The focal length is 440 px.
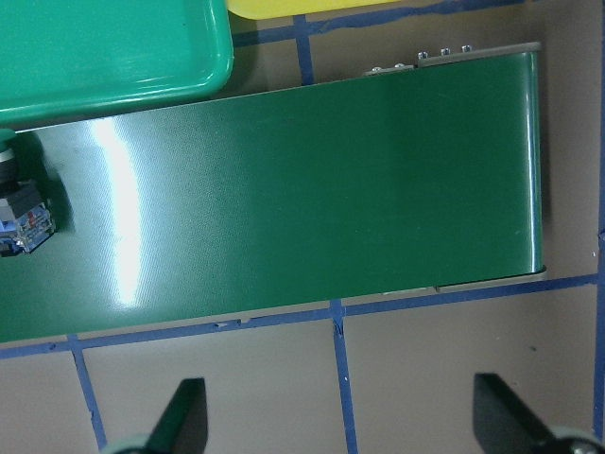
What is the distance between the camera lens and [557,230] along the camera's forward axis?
37.7 cm

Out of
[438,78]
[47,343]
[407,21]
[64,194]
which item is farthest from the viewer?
[47,343]

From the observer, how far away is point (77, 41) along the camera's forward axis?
1.112 feet

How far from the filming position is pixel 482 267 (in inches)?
12.16

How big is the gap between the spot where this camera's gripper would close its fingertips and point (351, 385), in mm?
272

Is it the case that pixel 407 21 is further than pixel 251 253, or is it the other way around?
pixel 407 21

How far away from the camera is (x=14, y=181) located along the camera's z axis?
292 mm

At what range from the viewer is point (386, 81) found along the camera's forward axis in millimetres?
282

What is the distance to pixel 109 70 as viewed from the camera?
0.344m

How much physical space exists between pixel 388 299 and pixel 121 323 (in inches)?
8.72

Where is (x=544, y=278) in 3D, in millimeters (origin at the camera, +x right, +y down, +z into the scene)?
(211, 45, 387)

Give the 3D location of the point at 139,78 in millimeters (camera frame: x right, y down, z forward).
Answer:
(-130, -116, 345)

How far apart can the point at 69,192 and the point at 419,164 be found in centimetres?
24.0

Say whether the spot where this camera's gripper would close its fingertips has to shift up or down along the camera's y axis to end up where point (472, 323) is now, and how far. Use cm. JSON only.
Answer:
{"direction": "down", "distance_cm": 2.9}

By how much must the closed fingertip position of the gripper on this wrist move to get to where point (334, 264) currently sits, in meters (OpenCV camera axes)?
(0.009, -0.031, 0.151)

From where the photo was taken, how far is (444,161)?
0.963 feet

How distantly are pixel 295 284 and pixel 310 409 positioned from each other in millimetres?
171

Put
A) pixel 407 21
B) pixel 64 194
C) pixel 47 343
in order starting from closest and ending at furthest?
pixel 64 194 < pixel 407 21 < pixel 47 343

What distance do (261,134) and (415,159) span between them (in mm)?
104

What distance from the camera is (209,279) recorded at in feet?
1.033

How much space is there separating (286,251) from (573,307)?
0.274 metres

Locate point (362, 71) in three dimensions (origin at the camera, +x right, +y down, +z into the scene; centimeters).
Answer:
(4.6, -12.3, 34.7)

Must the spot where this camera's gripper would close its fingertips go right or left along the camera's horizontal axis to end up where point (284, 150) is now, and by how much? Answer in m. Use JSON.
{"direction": "left", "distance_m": 0.025}

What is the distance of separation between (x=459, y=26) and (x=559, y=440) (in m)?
0.317

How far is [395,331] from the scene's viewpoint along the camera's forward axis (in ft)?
1.313

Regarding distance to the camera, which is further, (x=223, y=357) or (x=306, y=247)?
(x=223, y=357)
